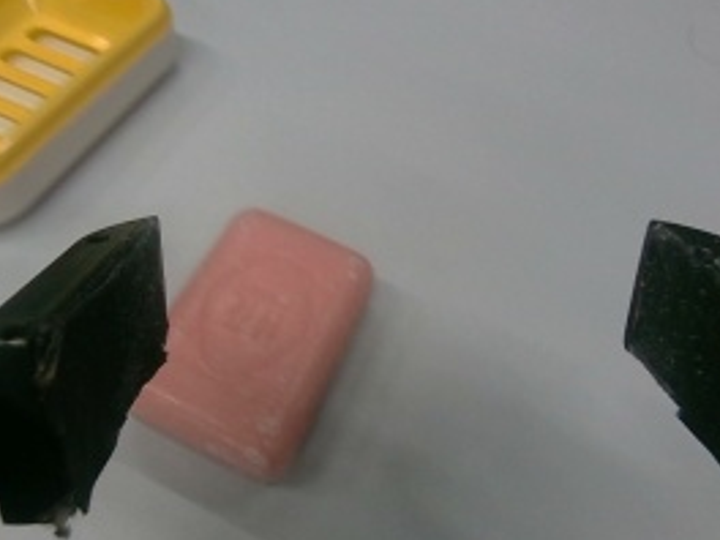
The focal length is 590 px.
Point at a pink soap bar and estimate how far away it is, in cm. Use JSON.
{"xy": [271, 301], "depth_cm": 17.9}
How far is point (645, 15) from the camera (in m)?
0.340
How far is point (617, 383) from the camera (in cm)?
20.6
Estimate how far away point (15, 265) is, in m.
0.211
